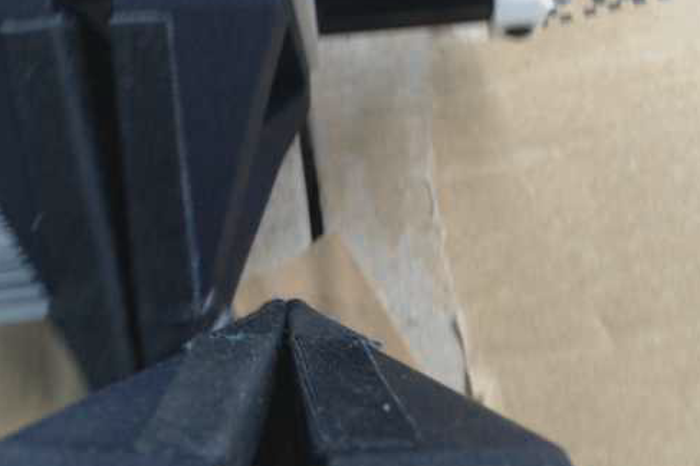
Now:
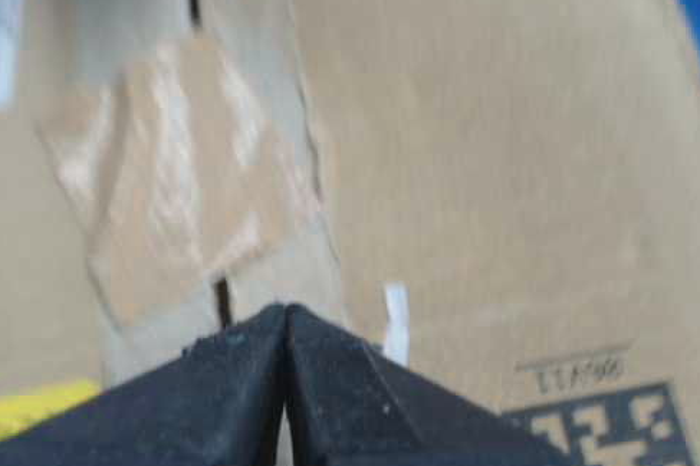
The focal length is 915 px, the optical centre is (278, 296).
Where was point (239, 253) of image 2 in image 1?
out of view
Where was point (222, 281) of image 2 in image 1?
out of view
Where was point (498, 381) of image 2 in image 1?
out of view
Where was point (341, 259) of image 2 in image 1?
out of view
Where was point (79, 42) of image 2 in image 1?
hidden
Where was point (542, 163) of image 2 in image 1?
out of view
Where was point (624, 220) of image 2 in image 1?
out of view
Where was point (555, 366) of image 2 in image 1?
out of view
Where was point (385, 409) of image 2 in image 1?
on the gripper
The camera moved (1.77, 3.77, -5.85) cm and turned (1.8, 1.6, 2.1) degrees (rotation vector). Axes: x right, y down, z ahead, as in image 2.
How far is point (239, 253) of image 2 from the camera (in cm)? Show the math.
In image 1: out of view, so can't triangulate
Depth ≈ 18.6 cm
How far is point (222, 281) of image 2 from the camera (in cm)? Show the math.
In image 1: out of view, so can't triangulate
Depth ≈ 18.5 cm
